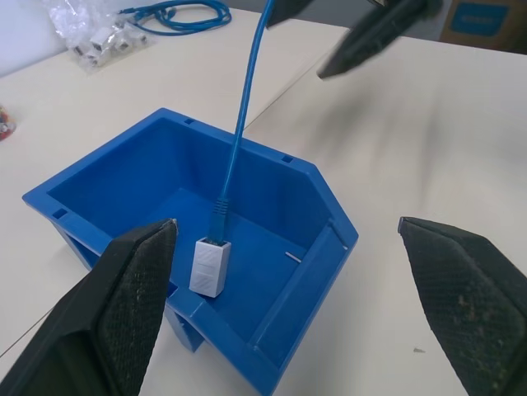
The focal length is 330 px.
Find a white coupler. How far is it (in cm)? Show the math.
Position in the image: (208, 266)
Edges: (192, 265), (226, 270)
Apparent span = √((226 - 192)² + (270 - 265)²) = 34 px
True span ≈ 2.2 cm
Depth = focal length × true span / apparent span = 330 × 2.2 / 34 = 21.4 cm
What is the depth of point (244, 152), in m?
0.215
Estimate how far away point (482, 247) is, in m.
0.073
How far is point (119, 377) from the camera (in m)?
0.062
